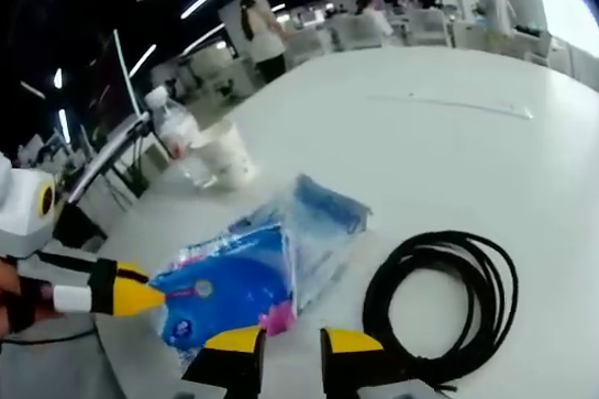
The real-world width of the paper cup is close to 0.056 m.
